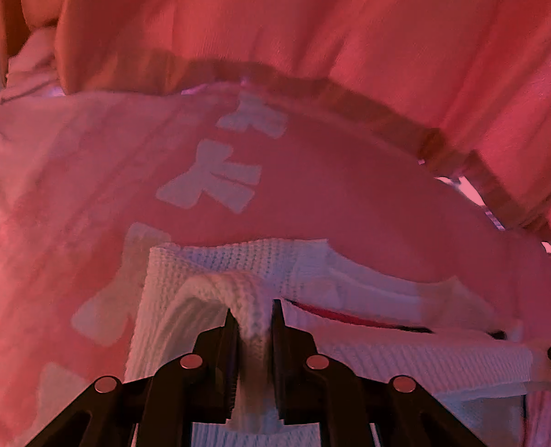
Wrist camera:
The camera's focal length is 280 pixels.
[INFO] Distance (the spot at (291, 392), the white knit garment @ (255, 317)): 4.2 centimeters
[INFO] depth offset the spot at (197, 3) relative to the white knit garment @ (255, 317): 14.9 centimeters
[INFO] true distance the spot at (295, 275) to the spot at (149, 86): 33.4 centimeters
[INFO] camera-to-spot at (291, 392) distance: 7.4 centimeters
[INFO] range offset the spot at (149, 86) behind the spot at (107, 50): 6.8 centimeters
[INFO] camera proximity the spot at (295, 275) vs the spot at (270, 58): the spot at (295, 275)
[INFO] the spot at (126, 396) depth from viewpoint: 6.4 centimeters
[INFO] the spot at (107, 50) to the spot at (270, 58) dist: 22.5 centimeters
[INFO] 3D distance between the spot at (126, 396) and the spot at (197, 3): 38.3 centimeters
